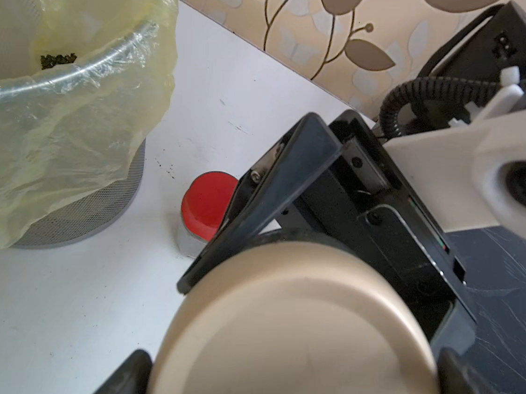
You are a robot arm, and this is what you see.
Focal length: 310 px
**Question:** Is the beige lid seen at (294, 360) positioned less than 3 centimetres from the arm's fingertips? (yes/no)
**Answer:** Yes.

